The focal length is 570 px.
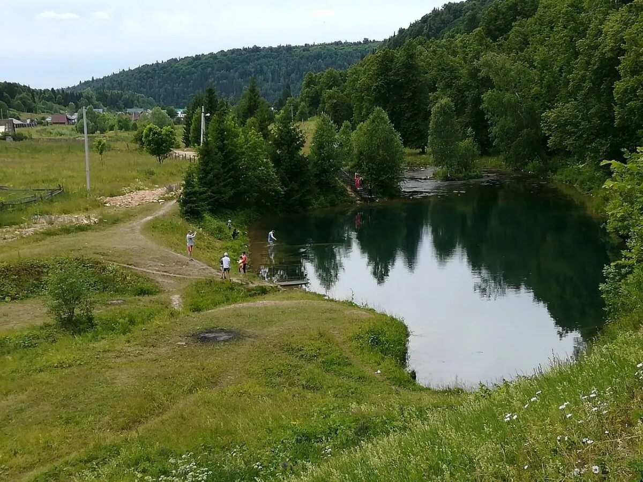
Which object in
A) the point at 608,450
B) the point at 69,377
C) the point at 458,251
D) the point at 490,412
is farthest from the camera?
the point at 458,251

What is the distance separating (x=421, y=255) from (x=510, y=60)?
143 feet

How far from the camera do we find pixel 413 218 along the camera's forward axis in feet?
155

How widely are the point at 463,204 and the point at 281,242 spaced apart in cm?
2098

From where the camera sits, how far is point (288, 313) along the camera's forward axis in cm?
2159

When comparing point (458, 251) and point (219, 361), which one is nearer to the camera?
point (219, 361)

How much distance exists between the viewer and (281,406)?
42.3 ft

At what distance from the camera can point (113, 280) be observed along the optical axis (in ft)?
80.9

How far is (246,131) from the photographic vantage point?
53281mm

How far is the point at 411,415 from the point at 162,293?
15.9 metres

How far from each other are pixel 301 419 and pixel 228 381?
11.4 ft

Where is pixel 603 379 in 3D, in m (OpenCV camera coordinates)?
(3.48, 1.72, 7.03)

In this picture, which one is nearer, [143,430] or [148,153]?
[143,430]

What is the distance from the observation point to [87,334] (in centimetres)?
1859

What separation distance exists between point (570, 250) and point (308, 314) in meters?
19.9

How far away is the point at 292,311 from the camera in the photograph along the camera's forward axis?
21984mm

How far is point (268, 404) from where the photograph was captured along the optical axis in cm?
1302

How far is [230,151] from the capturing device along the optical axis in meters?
44.8

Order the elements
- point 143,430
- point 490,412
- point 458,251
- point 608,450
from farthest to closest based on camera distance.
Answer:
point 458,251 > point 143,430 > point 490,412 > point 608,450

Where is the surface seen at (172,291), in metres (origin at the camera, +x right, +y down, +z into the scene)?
(-6.39, 2.17, 24.39)

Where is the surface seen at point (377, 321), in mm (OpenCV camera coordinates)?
(2105, 3011, 21344)

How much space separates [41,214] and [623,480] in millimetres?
34966

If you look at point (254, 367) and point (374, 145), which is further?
point (374, 145)
